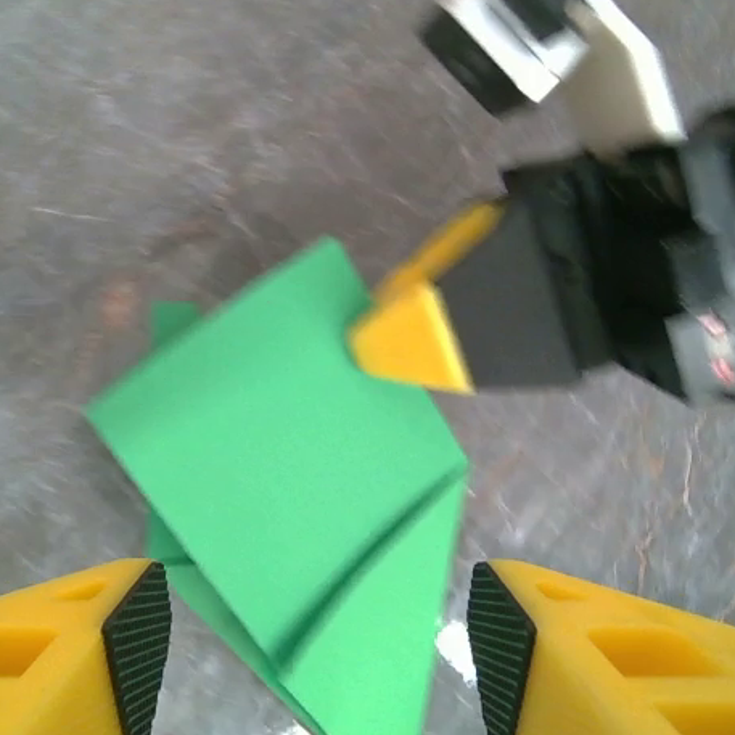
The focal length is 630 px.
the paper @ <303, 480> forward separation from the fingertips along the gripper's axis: 9.5 cm.
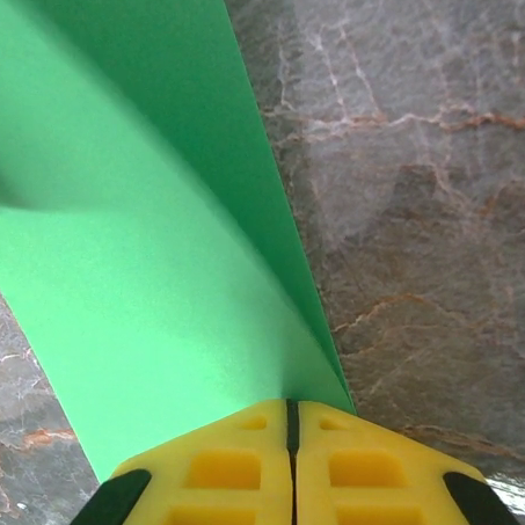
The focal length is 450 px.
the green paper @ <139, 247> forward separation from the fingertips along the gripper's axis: 1.5 cm.
